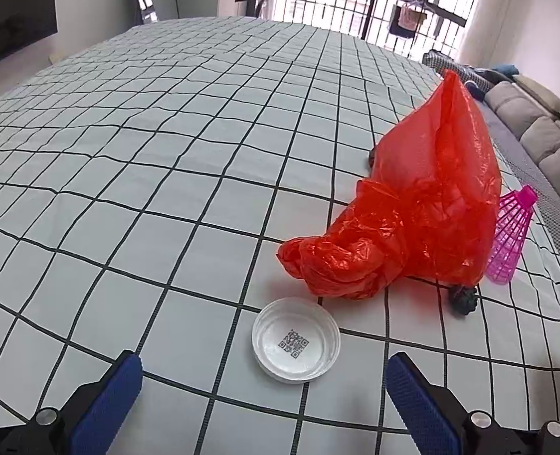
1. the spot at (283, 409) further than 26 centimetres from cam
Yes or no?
no
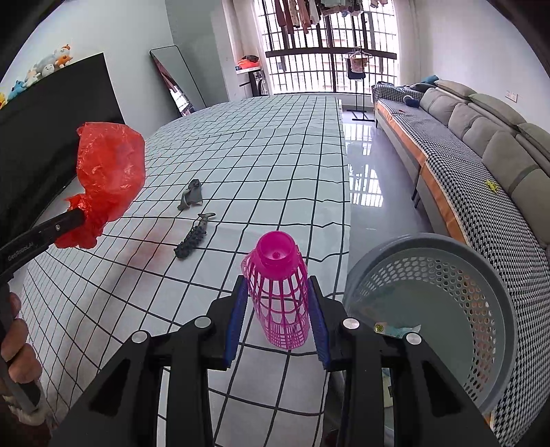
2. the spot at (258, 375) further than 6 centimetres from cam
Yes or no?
yes
